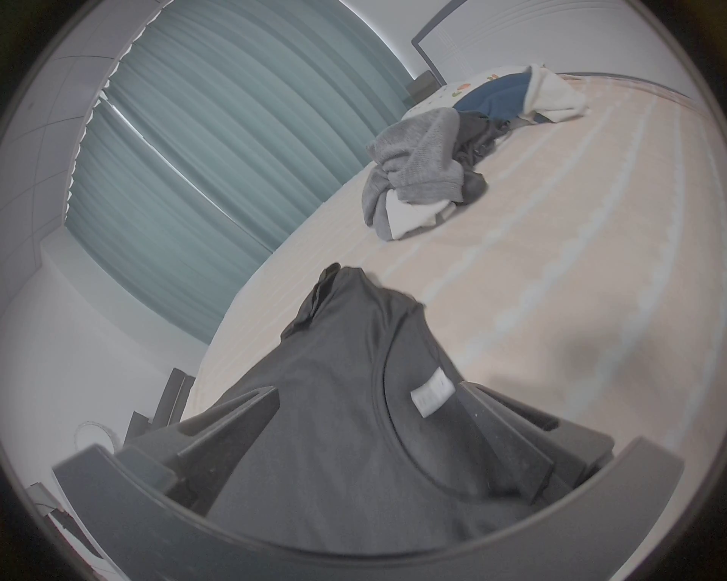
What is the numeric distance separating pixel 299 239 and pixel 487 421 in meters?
0.867

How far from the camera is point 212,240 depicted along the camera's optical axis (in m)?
1.359

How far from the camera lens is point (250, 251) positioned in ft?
4.831

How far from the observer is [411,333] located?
0.180 meters

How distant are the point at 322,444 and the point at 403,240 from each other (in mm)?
281

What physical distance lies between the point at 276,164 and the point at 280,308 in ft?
3.990

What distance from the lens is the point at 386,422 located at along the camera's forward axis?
0.139 m

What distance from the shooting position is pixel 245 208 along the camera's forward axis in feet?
4.202

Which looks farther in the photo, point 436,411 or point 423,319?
point 423,319

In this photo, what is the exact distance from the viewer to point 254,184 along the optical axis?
1197mm

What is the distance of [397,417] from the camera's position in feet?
0.449

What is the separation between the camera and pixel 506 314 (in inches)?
5.21

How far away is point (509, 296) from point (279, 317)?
42.9 cm

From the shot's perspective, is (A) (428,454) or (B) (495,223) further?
(B) (495,223)

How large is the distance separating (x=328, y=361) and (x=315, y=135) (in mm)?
1443

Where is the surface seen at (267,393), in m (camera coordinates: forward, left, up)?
(0.081, 0.046, -0.049)

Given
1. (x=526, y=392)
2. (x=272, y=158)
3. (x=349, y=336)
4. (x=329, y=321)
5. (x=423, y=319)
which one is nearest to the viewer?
(x=526, y=392)

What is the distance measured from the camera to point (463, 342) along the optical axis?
145 millimetres

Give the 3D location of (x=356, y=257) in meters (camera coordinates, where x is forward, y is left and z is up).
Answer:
(0.350, 0.011, 0.059)

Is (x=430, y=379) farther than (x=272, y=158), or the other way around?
(x=272, y=158)

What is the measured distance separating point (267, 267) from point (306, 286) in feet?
2.199

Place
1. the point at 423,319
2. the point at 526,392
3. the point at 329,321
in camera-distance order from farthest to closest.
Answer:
the point at 329,321 → the point at 423,319 → the point at 526,392

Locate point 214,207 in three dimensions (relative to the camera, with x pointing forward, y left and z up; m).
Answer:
(1.221, 1.149, 0.646)
